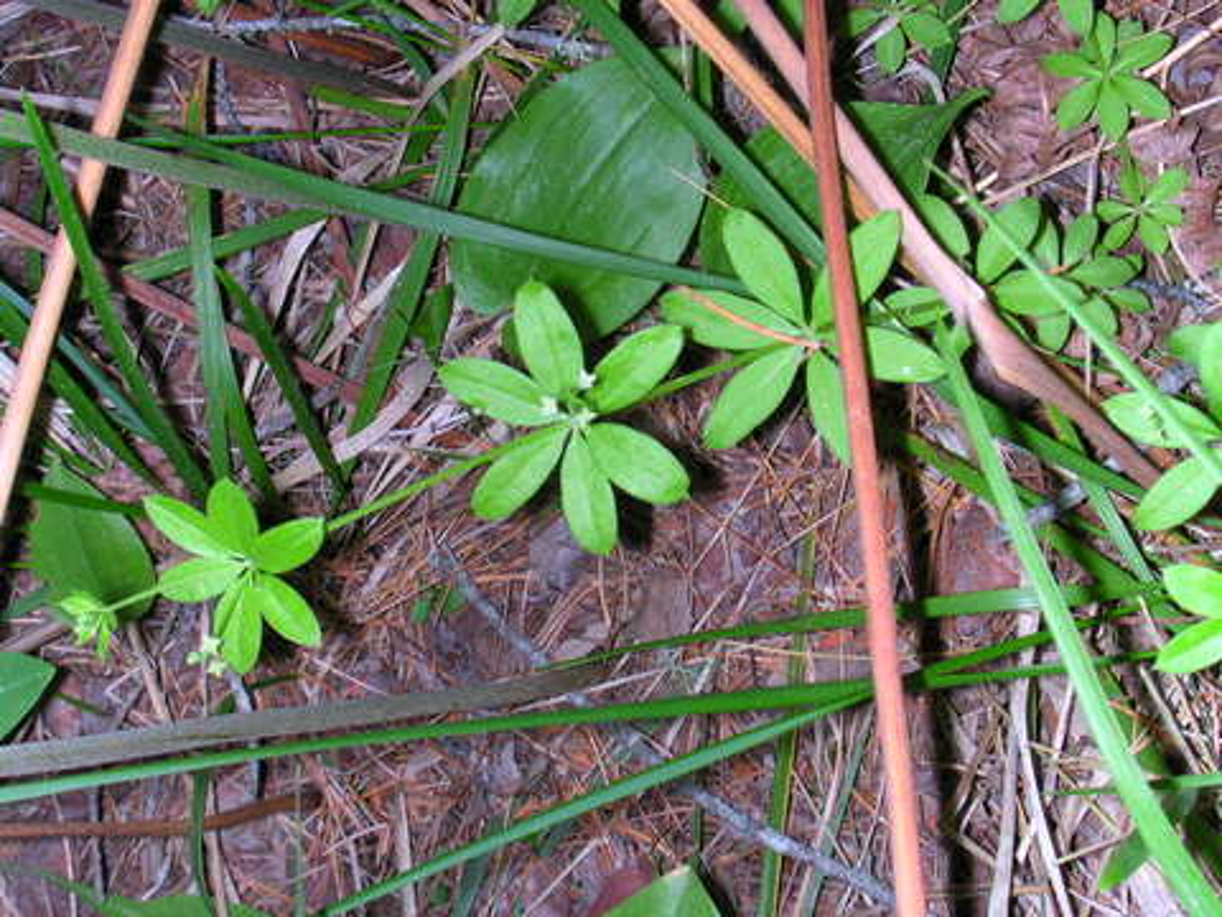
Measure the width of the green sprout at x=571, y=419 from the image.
5.9 cm
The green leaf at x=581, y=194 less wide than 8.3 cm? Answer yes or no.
yes
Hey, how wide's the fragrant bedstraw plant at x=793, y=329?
5.8 cm
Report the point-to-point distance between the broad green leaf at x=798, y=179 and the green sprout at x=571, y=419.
10.3 cm
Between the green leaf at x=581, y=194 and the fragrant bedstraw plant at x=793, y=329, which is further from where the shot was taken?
the green leaf
